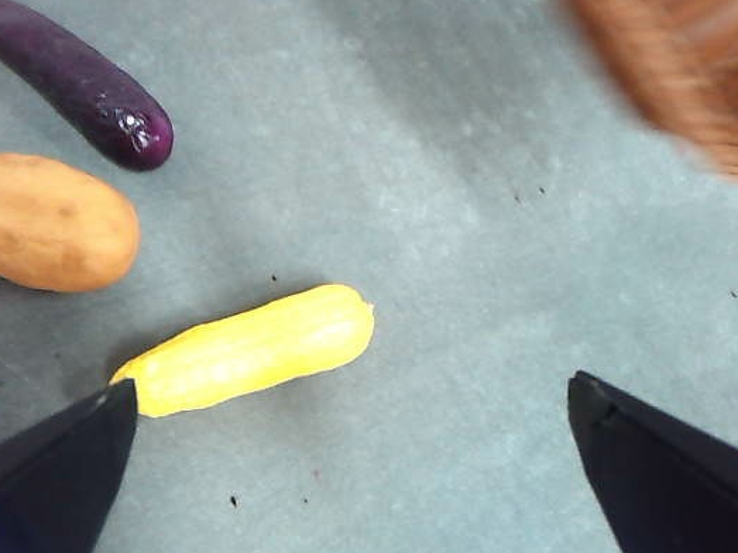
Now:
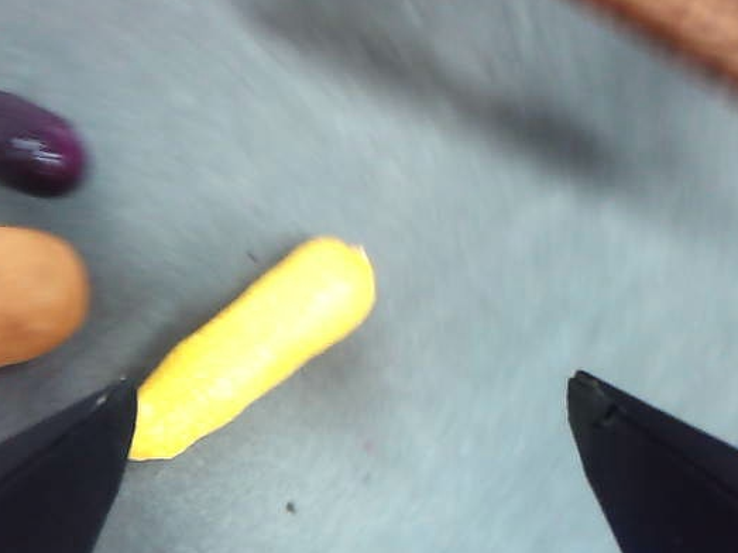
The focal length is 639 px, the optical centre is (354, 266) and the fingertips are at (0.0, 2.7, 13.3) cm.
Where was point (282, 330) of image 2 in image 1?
[286, 344]
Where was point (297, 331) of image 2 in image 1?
[298, 349]
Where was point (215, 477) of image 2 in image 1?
[179, 450]
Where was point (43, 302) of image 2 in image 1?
[105, 250]
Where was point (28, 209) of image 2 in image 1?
[106, 173]
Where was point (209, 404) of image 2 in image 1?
[206, 381]
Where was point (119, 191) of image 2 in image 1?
[185, 186]
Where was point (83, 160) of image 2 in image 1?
[169, 150]
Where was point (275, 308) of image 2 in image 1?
[287, 324]
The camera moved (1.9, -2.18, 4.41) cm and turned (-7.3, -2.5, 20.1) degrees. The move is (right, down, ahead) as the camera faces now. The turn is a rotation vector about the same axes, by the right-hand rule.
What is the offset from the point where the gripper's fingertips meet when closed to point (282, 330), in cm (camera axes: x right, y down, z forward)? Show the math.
Match in image 1: (286, 344)
Lens distortion: small
Corrected for the turn = (286, 344) rotated by (7.3, 2.5, -20.1) degrees = (331, 277)
Shift in y = 277 - 330 = -53 px
Pixels from centre = 277 - 266 = 11 px
Depth = (focal length * move down - pixels from centre * move ahead) / shift = (639 * (-2.18) - 11 * 4.41) / (-53) = (-1393.02 - 48.51) / (-53) = -1441.53 / (-53) = 27.2 cm
Right of the camera = (x - centre x) * depth / focal length = (282 - 354) * 27.2 / 639 = -3.1 cm
Down from the camera = (y - centre y) * depth / focal length = (330 - 266) * 27.2 / 639 = 2.7 cm
From the fingertips = (right, down, depth) - fingertips = (-3.1, 2.7, 27.2) - (0.0, 2.7, 13.3) = (-3.1, 0.0, 13.9) cm
Would the fingertips close on that exact spot? no
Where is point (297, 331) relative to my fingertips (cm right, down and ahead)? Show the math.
Match in image 1: (298, 349)
Lens distortion: small
Corrected for the turn = (298, 349) rotated by (7.3, 2.5, -20.1) degrees = (343, 278)
Shift in y = 278 - 331 = -53 px
Pixels from centre = 278 - 266 = 12 px
Depth = (focal length * move down - pixels from centre * move ahead) / shift = (639 * (-2.18) - 12 * 4.41) / (-53) = (-1393.02 - 52.92) / (-53) = -1445.94 / (-53) = 27.3 cm
Right of the camera = (x - centre x) * depth / focal length = (297 - 354) * 27.3 / 639 = -2.4 cm
Down from the camera = (y - centre y) * depth / focal length = (331 - 266) * 27.3 / 639 = 2.8 cm
From the fingertips = (right, down, depth) - fingertips = (-2.4, 2.8, 27.3) - (0.0, 2.7, 13.3) = (-2.4, 0.1, 14.0) cm
Would the fingertips close on that exact spot? no
